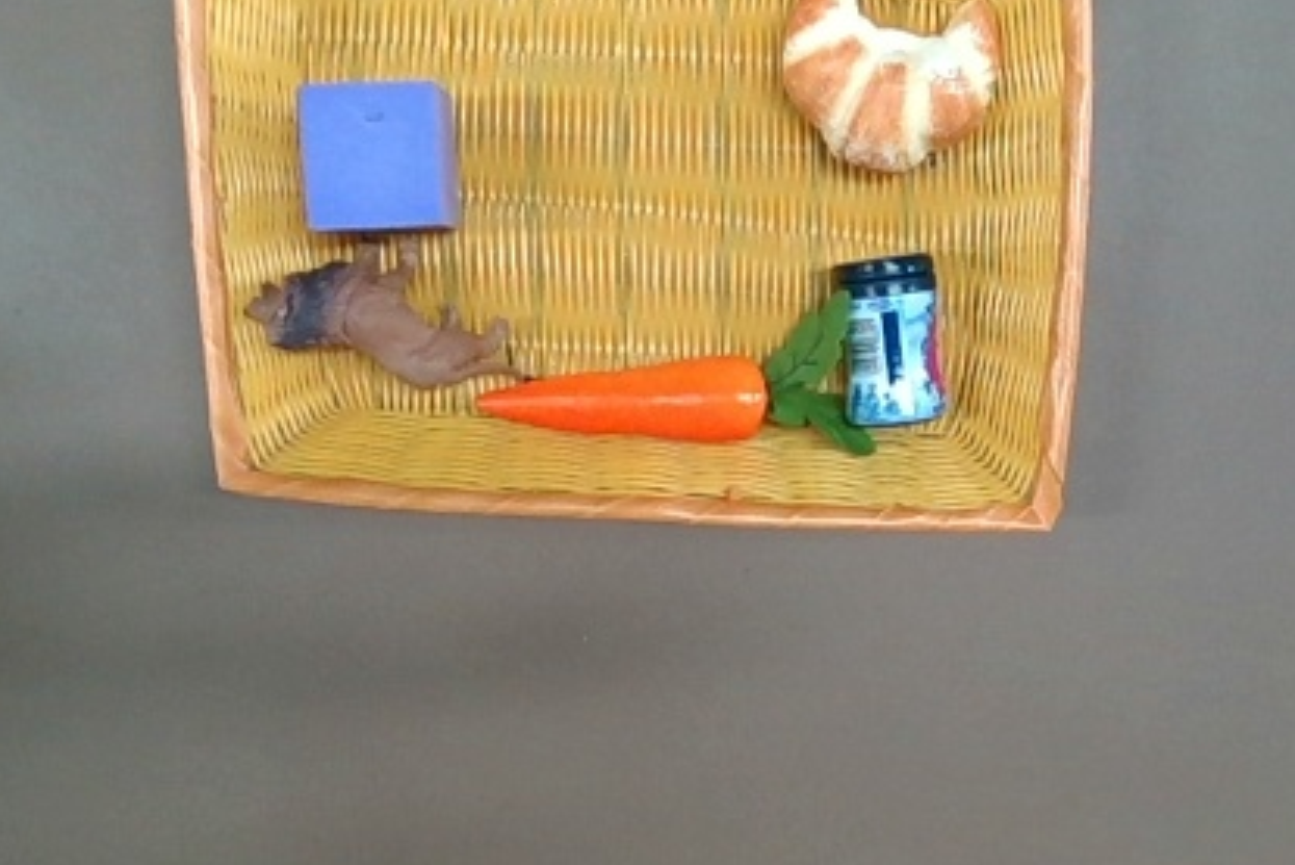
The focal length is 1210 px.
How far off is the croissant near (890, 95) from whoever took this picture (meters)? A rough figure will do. 0.54
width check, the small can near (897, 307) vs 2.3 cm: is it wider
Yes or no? yes
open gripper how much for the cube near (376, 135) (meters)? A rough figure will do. 0.06
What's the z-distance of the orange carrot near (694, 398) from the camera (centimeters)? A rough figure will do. 58
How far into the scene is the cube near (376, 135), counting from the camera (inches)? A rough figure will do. 21
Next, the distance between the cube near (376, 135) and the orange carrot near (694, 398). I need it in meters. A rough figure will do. 0.18
